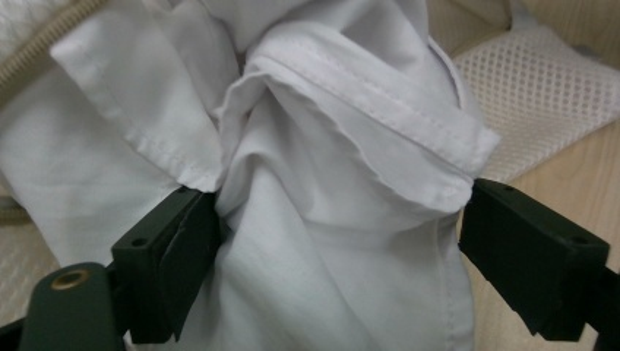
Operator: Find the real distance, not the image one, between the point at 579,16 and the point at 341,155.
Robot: ~23.3 cm
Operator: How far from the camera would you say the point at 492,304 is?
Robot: ~11.8 cm
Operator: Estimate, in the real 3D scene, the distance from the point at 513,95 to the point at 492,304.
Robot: ~11.1 cm
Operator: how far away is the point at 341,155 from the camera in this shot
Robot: ~7.4 cm
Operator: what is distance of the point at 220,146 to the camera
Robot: ~8.6 cm
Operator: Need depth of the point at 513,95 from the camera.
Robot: ~16.8 cm
